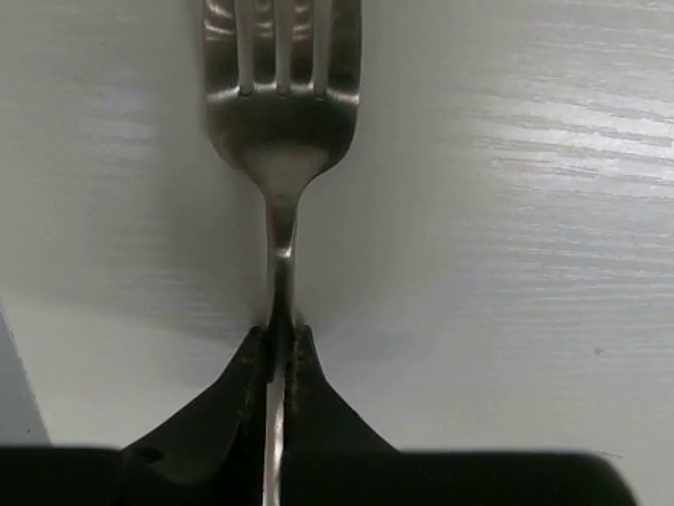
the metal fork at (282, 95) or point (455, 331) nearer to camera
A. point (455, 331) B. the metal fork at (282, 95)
B
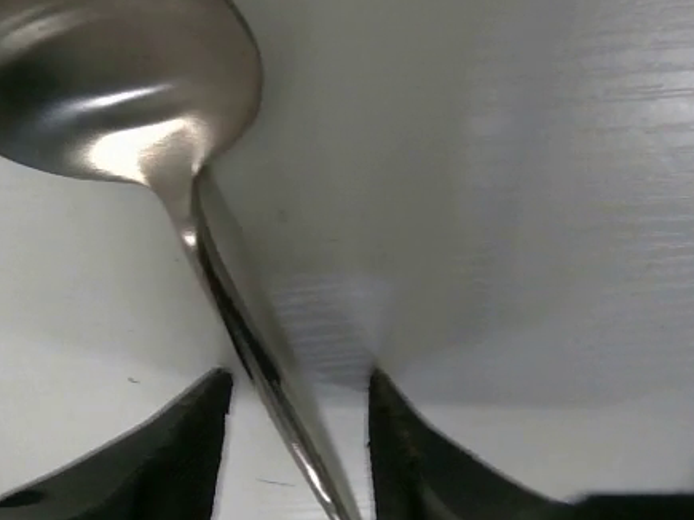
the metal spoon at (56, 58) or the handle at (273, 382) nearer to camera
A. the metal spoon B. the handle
A
